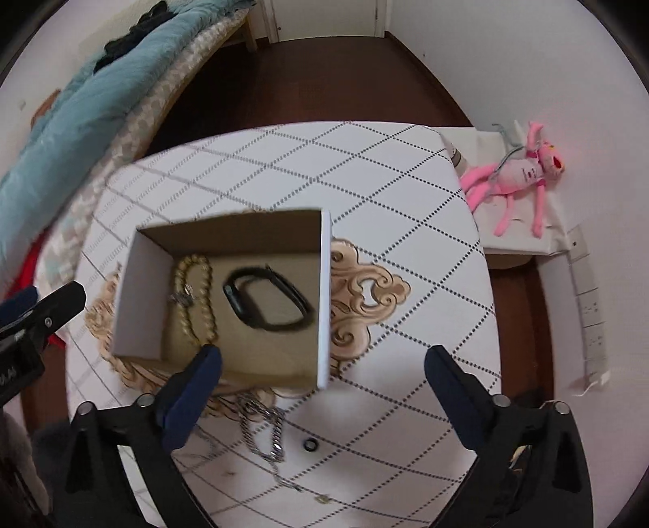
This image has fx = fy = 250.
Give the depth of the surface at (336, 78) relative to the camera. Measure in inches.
41.2 in

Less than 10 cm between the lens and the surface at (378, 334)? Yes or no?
no

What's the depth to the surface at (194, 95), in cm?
110.8 cm

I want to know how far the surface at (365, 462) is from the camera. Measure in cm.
17.5 cm

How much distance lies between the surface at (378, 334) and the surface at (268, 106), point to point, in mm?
1202 mm

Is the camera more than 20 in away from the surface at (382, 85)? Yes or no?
yes

